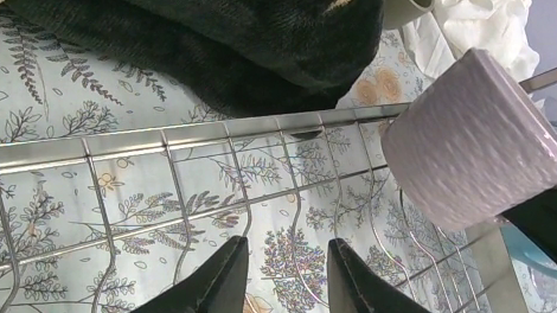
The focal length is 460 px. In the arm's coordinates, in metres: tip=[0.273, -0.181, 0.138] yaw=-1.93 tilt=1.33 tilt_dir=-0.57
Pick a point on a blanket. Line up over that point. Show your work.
Blanket: pixel (249, 0)
Going straight down, the gripper lands at: (125, 297)
Error right in the picture ≈ 0.002 m
Error up in the picture ≈ 0.128 m
Picture right, in the arm's axes = (cos(yaw), sin(yaw)) = (cos(-1.93), sin(-1.93)) = (-0.352, -0.936)
Picture up, in the arm's axes = (-sin(yaw), cos(yaw)) = (0.936, -0.352)
Move = error right × picture right + error up × picture up = 0.002 × (-0.352, -0.936) + 0.128 × (0.936, -0.352) = (0.119, -0.047) m
Target = tip + move = (0.273, -0.181) + (0.119, -0.047) = (0.392, -0.228) m
Distance to move = √(0.119² + (-0.047)²) = 0.128 m
Lined up already (within 0.02 m)? 0.128 ≥ 0.02, so no
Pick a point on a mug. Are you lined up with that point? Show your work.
Mug: pixel (399, 13)
Going straight down, the gripper lands at: (125, 297)
Error right in the picture ≈ 0.211 m
Error up in the picture ≈ 0.285 m
Picture right, in the arm's axes = (cos(yaw), sin(yaw)) = (cos(-1.93), sin(-1.93)) = (-0.352, -0.936)
Picture up, in the arm's axes = (-sin(yaw), cos(yaw)) = (0.936, -0.352)
Move = error right × picture right + error up × picture up = 0.211 × (-0.352, -0.936) + 0.285 × (0.936, -0.352) = (0.192, -0.298) m
Target = tip + move = (0.273, -0.181) + (0.192, -0.298) = (0.465, -0.479) m
Distance to move = √(0.192² + (-0.298)²) = 0.354 m
Lined up (within 0.02 m)? 0.354 ≥ 0.02, so no
